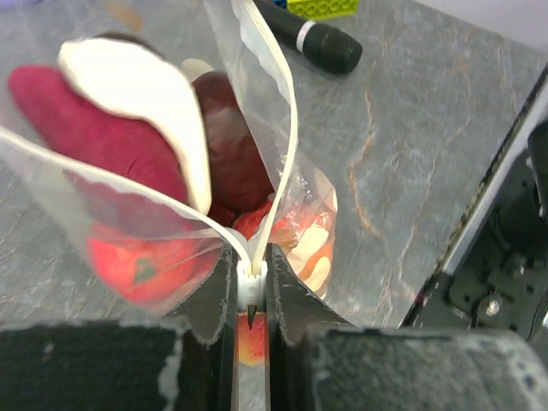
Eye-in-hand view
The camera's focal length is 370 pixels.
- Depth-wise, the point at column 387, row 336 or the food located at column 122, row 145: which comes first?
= point at column 387, row 336
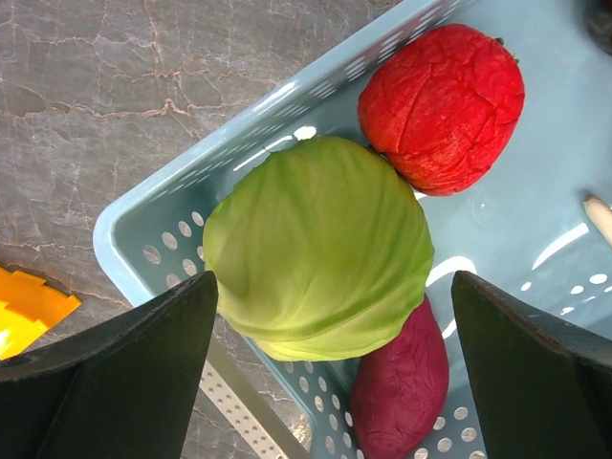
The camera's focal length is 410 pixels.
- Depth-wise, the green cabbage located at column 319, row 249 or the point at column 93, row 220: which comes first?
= green cabbage located at column 319, row 249
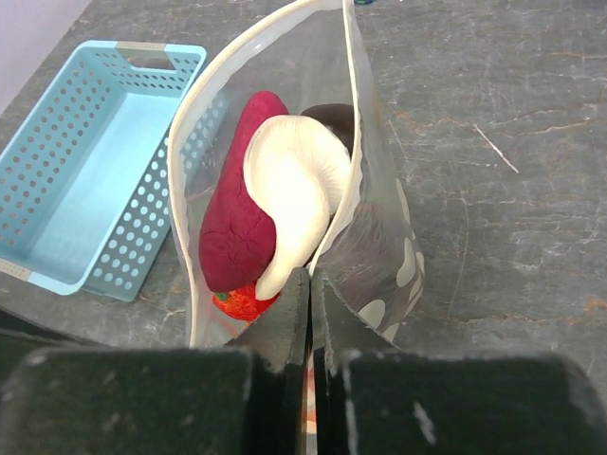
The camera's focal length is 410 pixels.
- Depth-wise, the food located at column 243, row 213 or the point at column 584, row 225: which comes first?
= food located at column 243, row 213
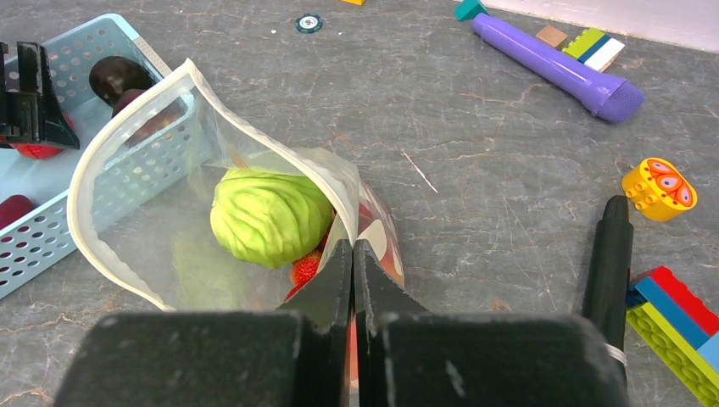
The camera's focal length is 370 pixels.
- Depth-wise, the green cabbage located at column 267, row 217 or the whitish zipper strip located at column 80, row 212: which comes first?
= whitish zipper strip
